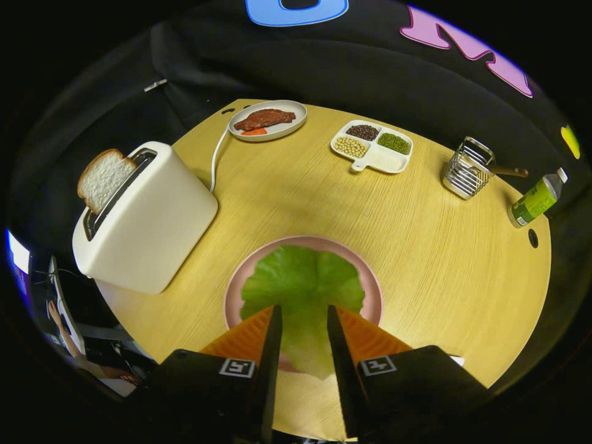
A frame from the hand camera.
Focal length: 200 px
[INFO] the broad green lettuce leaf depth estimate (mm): 230
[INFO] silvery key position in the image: Can't see any silvery key.
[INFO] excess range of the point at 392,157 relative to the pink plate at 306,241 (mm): 77
